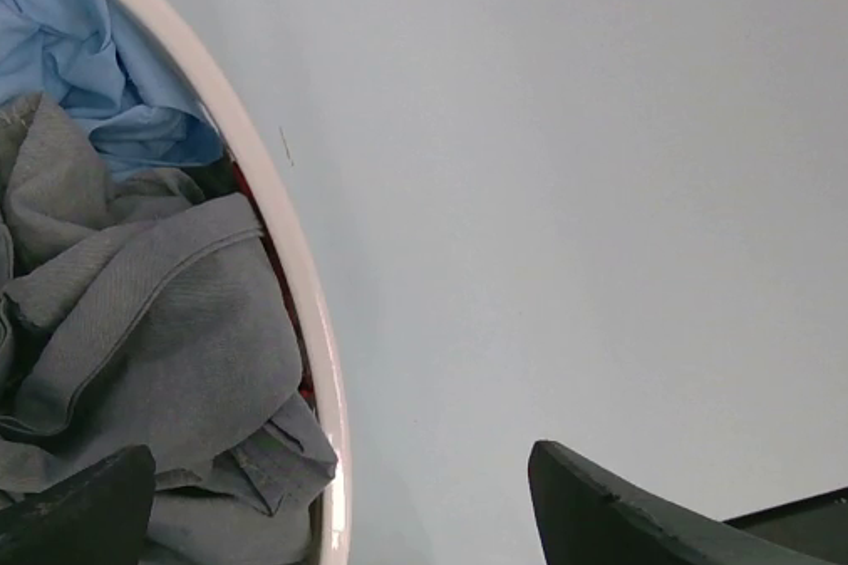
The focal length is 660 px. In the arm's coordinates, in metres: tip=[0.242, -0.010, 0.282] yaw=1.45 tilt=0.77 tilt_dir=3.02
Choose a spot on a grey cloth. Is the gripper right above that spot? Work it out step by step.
Grey cloth: pixel (25, 316)
Spot straight below the gripper: (336, 388)
Error right in the image: about -0.106 m
Error up in the image: about 0.030 m
Image right, in the arm's axes = (cos(yaw), sin(yaw)) = (cos(1.45), sin(1.45)) = (0.121, 0.993)
Image up, in the arm's axes = (-sin(yaw), cos(yaw)) = (-0.993, 0.121)
Move = error right * image right + error up * image up = -0.106 * (0.121, 0.993) + 0.030 * (-0.993, 0.121) = (-0.043, -0.102) m
Target = tip + move = (0.242, -0.010) + (-0.043, -0.102) = (0.199, -0.112) m
Distance to move = sqrt((-0.043)^2 + (-0.102)^2) = 0.111 m
Lined up (within 0.02 m)? 0.111 >= 0.02, so no
